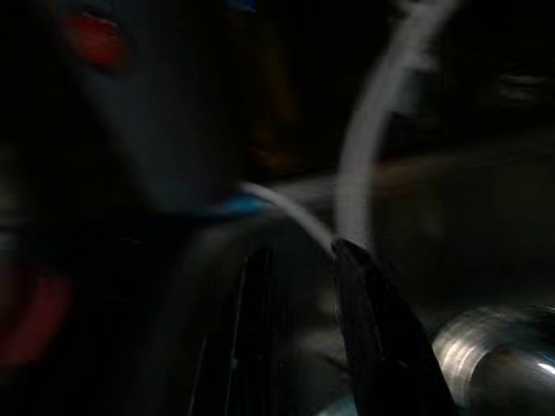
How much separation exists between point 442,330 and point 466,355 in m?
0.03

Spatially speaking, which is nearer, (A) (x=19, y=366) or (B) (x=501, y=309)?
(A) (x=19, y=366)

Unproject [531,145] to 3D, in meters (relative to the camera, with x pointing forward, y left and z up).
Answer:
(0.330, -0.243, 0.053)

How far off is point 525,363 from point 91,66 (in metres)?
0.42

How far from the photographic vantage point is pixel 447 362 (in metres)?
0.33

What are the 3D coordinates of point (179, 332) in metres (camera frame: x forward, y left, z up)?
(0.252, 0.072, -0.097)

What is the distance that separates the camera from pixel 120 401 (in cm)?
18.7

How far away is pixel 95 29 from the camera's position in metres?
0.23

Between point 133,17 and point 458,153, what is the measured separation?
0.30 metres

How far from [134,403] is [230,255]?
0.16 metres

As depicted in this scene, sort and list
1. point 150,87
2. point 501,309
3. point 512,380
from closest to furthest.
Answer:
1. point 150,87
2. point 512,380
3. point 501,309

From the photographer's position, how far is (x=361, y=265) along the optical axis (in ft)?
0.29

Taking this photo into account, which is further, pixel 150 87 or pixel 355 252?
pixel 150 87

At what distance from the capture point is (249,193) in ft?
1.12

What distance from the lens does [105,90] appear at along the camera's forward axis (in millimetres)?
264

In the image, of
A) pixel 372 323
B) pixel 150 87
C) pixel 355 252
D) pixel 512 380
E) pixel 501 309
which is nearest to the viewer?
pixel 372 323

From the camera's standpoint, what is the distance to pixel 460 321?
1.125 ft

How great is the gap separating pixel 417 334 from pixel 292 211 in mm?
260

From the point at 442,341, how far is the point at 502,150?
0.640 feet

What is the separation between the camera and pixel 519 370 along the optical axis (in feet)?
0.97

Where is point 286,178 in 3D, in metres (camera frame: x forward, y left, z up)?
(0.363, -0.010, 0.023)

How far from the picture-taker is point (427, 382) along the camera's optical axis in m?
0.06

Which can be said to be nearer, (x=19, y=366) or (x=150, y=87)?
(x=19, y=366)
